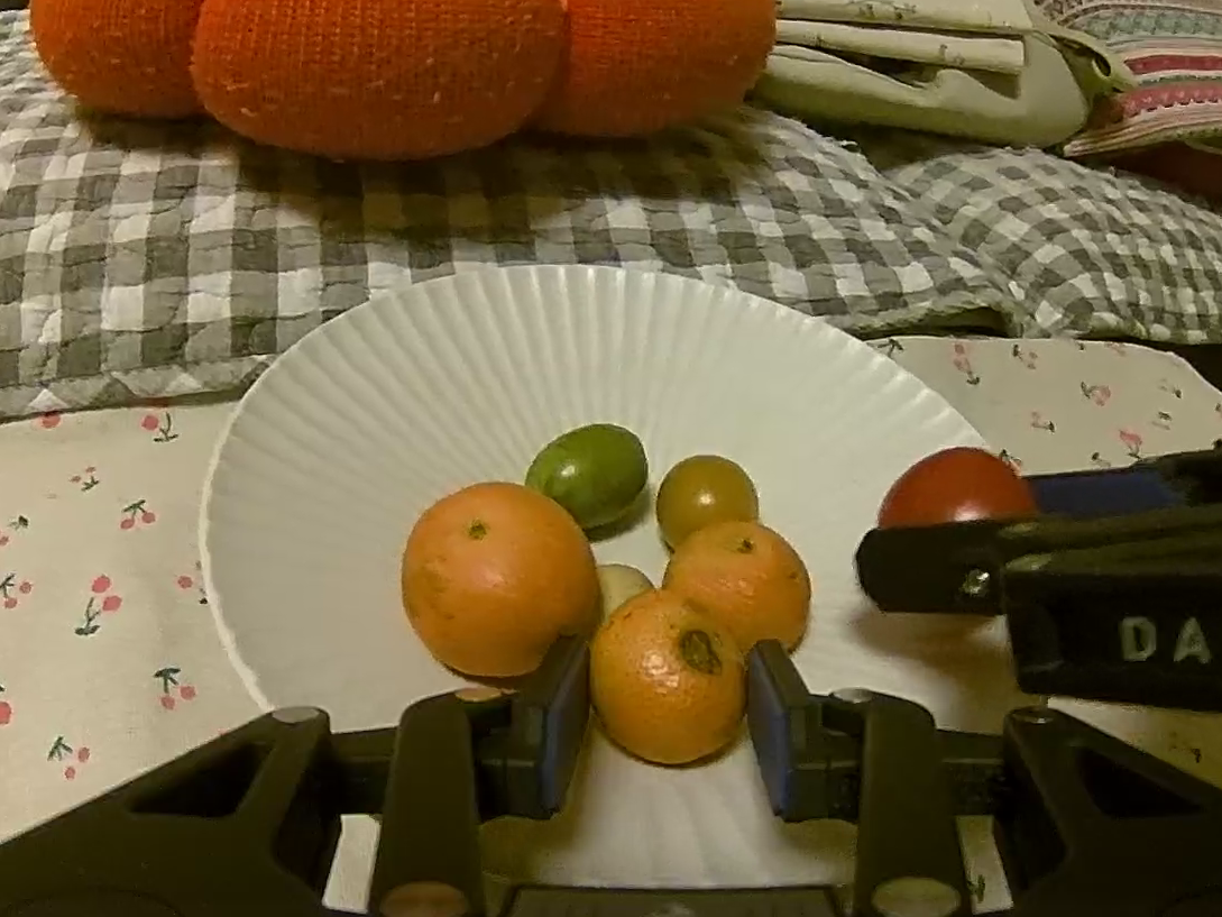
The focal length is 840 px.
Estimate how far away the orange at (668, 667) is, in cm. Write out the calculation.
True span ≈ 3.3 cm
Endpoints: (666, 765), (670, 589)
Span in the image = √((670 - 666)² + (765 - 589)²) = 176 px
Depth = focal length × true span / span in the image = 840 × 3.3 / 176 = 15.8 cm
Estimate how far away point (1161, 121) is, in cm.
47.7
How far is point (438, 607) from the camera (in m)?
0.158
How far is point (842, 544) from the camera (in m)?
0.230
